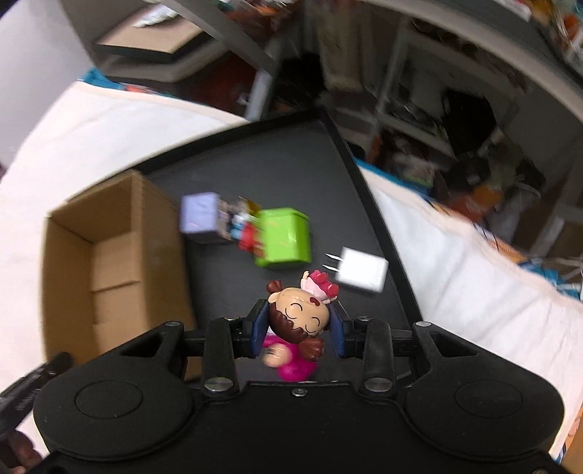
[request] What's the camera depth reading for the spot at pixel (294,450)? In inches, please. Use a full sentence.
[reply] As far as I can tell, the spot at pixel (294,450) is 1.5 inches from the camera.
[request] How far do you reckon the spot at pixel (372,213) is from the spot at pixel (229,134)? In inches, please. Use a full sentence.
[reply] As the crow flies, the spot at pixel (372,213) to the spot at pixel (229,134) is 7.7 inches.
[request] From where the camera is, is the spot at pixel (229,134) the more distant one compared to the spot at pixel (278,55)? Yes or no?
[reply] no
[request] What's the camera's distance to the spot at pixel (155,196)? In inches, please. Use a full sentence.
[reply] The spot at pixel (155,196) sits 9.0 inches from the camera.
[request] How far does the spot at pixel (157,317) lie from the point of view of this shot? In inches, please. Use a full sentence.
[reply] The depth of the spot at pixel (157,317) is 7.4 inches.
